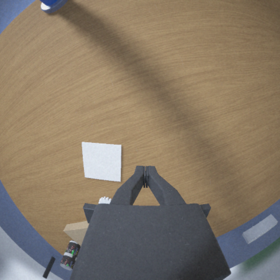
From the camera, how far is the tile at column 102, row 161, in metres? Maybe 0.300 m.
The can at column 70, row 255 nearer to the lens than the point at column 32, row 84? no
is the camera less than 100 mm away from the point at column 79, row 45 no
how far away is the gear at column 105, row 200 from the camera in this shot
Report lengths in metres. About 0.324 m from the camera.
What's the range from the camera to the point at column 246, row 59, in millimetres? Estimated at 226 mm.
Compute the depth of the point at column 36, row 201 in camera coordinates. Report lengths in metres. Depth: 0.358 m.
